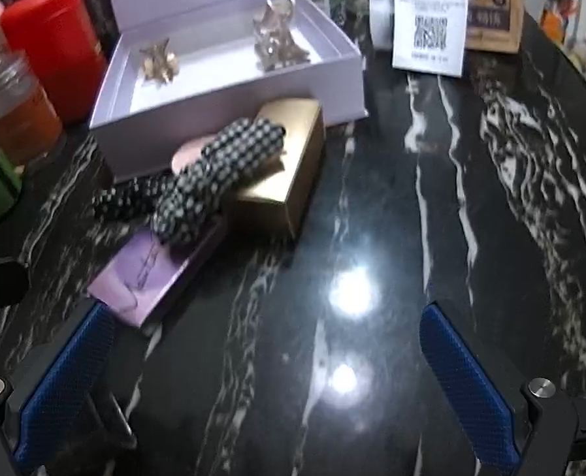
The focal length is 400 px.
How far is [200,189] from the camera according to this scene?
221 mm

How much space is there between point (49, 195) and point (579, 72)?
22.30 inches

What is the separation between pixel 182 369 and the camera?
21.0 cm

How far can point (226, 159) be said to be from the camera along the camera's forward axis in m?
0.225

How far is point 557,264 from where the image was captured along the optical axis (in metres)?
0.212

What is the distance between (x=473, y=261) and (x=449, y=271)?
0.058 feet

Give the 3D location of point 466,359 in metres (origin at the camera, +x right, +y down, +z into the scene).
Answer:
(0.043, 0.031, 0.091)

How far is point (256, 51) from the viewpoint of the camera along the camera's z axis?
0.427 m

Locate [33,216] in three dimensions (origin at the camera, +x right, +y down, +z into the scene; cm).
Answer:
(-23.3, -1.3, 30.9)

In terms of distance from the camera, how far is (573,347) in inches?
7.02

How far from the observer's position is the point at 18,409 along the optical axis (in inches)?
2.51

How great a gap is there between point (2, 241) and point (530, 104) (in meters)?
0.497

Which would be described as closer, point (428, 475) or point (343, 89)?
point (428, 475)

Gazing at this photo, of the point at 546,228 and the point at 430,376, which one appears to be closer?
the point at 430,376

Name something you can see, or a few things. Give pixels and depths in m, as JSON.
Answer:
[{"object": "open lilac box", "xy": [210, 107], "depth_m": 0.288}]

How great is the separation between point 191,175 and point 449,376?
0.579 ft

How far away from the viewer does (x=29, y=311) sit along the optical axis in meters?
0.244

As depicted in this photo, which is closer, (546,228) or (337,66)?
(546,228)
